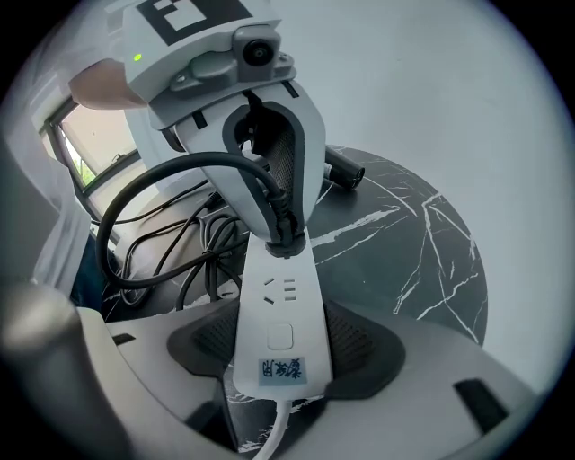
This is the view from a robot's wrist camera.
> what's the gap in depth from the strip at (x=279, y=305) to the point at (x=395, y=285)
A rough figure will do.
With the strip at (x=279, y=305) set to zero depth, the point at (x=395, y=285) sits at 2 cm.
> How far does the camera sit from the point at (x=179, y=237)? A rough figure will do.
Looking through the camera, the point at (x=179, y=237) is about 17 cm away.
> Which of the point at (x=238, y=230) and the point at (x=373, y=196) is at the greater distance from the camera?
Between the point at (x=373, y=196) and the point at (x=238, y=230), the one that lies farther from the camera is the point at (x=373, y=196).
